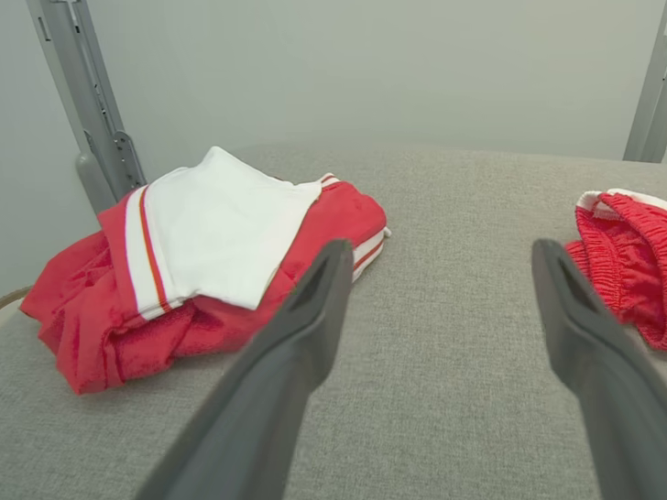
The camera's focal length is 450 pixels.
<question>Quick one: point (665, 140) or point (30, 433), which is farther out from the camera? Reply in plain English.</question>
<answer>Point (665, 140) is more distant.</answer>
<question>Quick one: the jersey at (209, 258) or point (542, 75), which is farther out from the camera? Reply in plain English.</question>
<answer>Point (542, 75) is more distant.</answer>
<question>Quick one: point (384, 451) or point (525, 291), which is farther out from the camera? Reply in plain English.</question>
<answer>Point (525, 291) is more distant.</answer>
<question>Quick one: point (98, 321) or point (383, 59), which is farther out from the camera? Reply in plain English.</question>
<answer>Point (383, 59) is more distant.</answer>
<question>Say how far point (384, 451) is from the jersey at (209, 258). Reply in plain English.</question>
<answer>~14.2 cm</answer>
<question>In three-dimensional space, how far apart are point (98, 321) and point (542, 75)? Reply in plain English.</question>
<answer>My estimate is 72.5 cm.</answer>
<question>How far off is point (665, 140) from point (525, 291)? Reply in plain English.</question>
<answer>Estimated: 65.7 cm.</answer>
